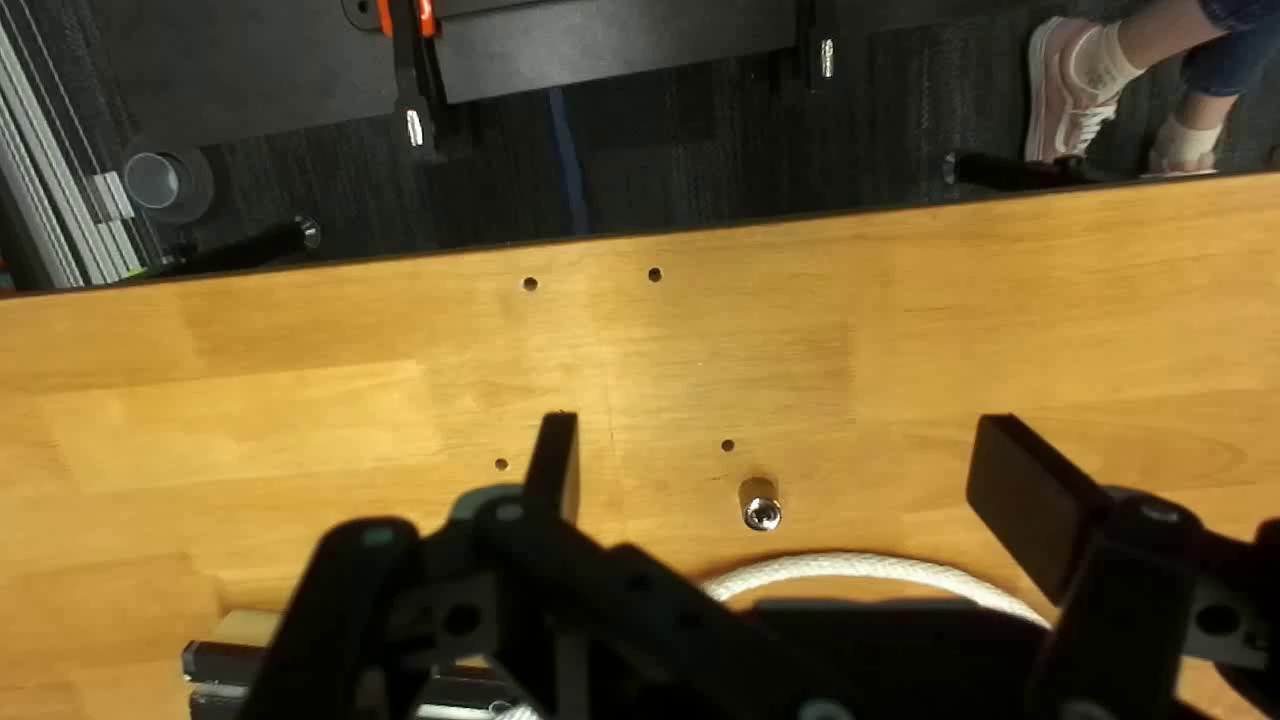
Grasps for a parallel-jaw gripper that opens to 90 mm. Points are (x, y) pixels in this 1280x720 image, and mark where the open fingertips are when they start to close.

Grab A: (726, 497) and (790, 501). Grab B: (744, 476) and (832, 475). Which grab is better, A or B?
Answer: A

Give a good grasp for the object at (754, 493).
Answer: [[726, 507], [790, 491]]

